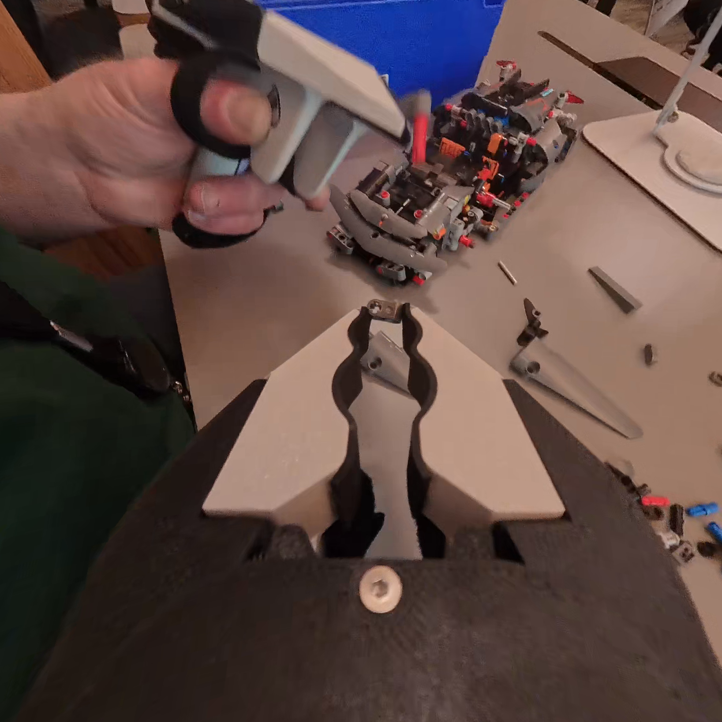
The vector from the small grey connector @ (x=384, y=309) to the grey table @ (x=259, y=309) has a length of 13.8cm.
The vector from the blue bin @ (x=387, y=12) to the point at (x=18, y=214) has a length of 31.2cm.
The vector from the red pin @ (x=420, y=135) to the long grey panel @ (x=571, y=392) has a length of 17.7cm.
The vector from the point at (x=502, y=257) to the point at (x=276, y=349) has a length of 19.4cm.
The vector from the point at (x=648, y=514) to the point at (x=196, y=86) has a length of 30.0cm.
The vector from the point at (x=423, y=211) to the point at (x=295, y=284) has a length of 10.7cm.
